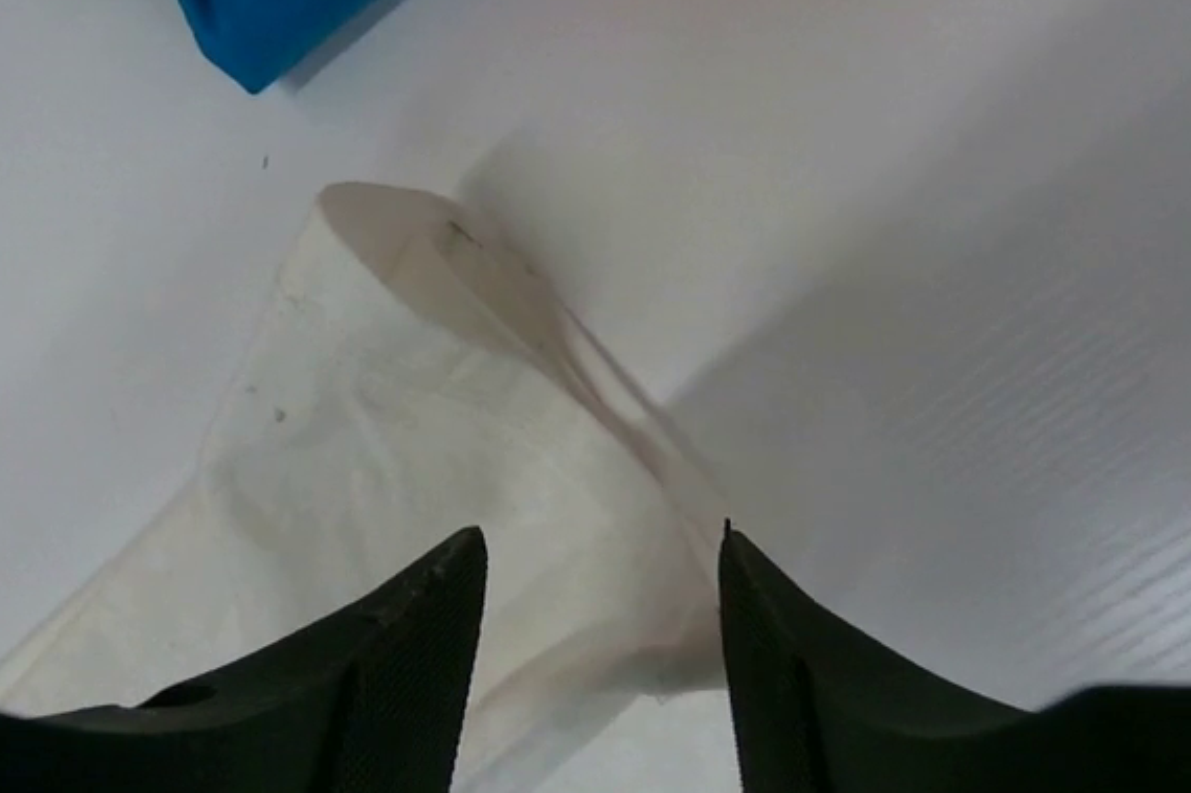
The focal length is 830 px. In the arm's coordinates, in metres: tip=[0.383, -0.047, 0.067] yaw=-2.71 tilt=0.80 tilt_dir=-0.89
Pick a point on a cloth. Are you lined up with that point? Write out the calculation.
Cloth: at (262, 7)
Going straight down, the gripper lands at: (661, 505)
Gap right in the image ≈ -0.088 m
Gap up in the image ≈ 0.115 m
Image right, in the arm's axes = (cos(yaw), sin(yaw)) = (cos(-2.71), sin(-2.71)) = (-0.908, -0.418)
Image up, in the arm's axes = (-sin(yaw), cos(yaw)) = (0.418, -0.908)
Move = gap right × image right + gap up × image up = -0.088 × (-0.908, -0.418) + 0.115 × (0.418, -0.908) = (0.128, -0.068) m
Target = tip + move = (0.383, -0.047) + (0.128, -0.068) = (0.511, -0.115) m
Length of the move = √(0.128² + (-0.068)²) = 0.145 m
Lined up (within 0.02 m)? 0.145 ≥ 0.02, so no
